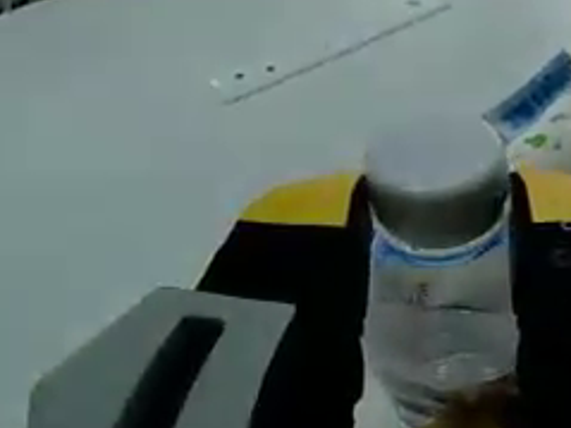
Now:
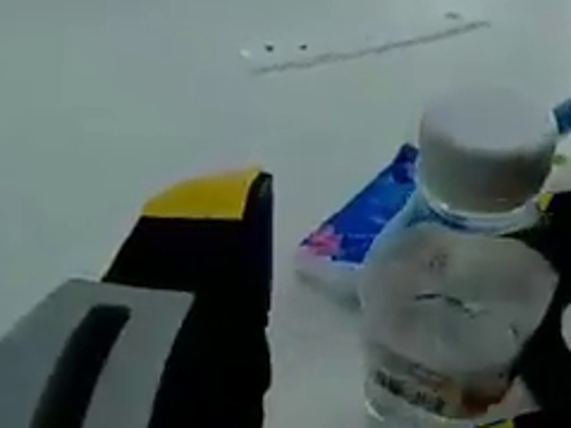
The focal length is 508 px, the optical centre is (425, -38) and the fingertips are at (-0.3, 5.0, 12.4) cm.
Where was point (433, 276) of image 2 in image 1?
[417, 307]
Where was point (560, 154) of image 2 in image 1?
[537, 134]
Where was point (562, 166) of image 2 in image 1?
[542, 148]
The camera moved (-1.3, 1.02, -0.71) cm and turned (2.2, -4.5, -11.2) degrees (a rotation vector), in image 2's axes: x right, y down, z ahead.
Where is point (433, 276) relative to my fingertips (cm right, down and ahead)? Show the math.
Same point in image 1: (417, 307)
Lens distortion: too large to triangulate
Estimated depth ~ 10.8 cm
Right of the camera ~ 0.2 cm
Down from the camera ~ 7.7 cm
From the fingertips = (right, down, depth) - fingertips = (0.2, 7.7, 10.8) - (-0.3, 5.0, 12.4) = (0.5, 2.7, -1.6) cm
If I closed now, would that point be between the fingertips? no
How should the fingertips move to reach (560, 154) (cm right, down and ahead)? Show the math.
Same point in image 1: (537, 134)
Lens distortion: too large to triangulate
Estimated depth ~ 26.7 cm
Right of the camera ~ 7.7 cm
Down from the camera ~ 10.9 cm
From the fingertips = (right, down, depth) - fingertips = (7.7, 10.9, 26.7) - (-0.3, 5.0, 12.4) = (8.0, 5.9, 14.3) cm
If I closed now, would that point be between the fingertips? no
